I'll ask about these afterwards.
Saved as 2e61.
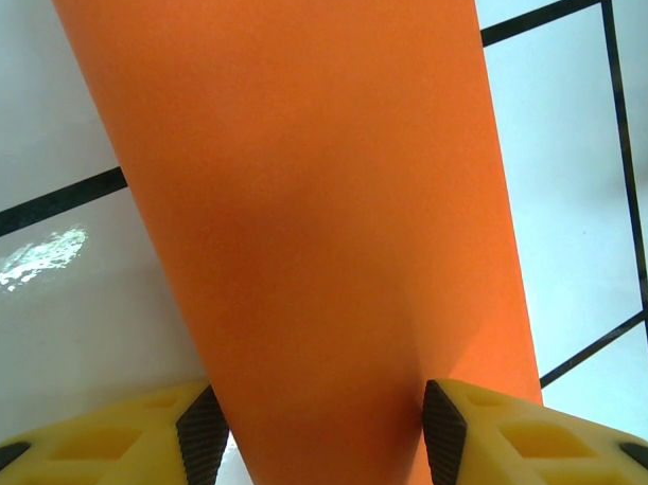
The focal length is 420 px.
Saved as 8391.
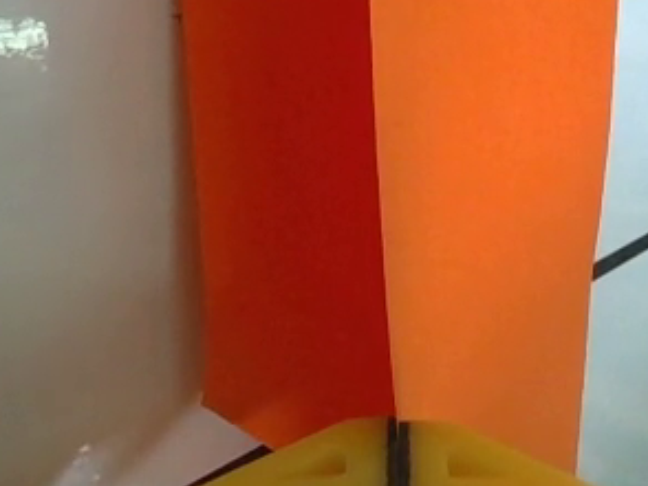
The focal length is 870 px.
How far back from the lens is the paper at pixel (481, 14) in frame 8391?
Depth: 11.0 cm.
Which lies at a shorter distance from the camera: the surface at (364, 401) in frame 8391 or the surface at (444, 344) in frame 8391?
The surface at (364, 401) in frame 8391.
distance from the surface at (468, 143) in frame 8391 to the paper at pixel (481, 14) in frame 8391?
Estimated: 1.7 cm.
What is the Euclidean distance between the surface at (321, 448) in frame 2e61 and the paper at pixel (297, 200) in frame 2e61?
5.4 cm or so.
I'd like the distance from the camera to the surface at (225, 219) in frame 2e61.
Its depth is about 7.4 cm.
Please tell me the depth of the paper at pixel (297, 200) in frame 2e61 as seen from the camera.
7.9 cm, roughly.
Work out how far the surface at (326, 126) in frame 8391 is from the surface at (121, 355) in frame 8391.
Roughly 3.4 cm in a straight line.
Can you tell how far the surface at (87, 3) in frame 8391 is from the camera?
About 8.5 cm.
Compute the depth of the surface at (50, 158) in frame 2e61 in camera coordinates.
It's roughly 7.4 cm from the lens.
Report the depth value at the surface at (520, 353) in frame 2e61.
It's 12.0 cm away.
